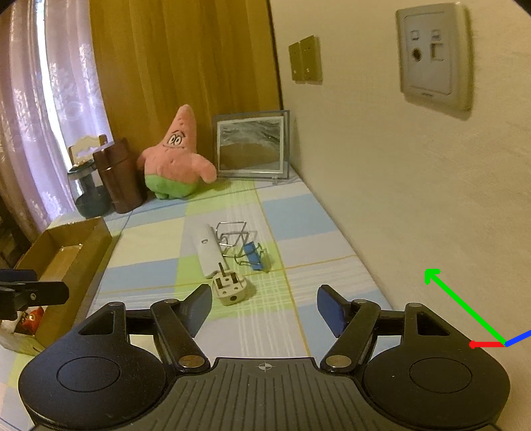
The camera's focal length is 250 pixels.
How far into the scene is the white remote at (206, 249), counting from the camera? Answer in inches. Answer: 16.6 in
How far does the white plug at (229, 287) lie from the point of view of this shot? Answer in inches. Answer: 12.9 in
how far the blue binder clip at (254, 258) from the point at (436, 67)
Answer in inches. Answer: 12.9 in
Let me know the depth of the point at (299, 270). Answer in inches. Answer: 14.4 in
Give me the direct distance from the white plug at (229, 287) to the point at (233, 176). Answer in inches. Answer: 15.8 in
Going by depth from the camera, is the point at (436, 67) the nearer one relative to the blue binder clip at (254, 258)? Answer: yep
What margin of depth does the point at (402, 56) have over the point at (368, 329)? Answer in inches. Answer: 3.8 in
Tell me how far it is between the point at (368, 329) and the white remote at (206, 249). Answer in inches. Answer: 14.9 in
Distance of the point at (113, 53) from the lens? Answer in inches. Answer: 19.3 in
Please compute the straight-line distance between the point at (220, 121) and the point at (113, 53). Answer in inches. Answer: 15.3 in
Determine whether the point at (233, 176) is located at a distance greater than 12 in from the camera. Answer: yep
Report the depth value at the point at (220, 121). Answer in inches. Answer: 25.2 in
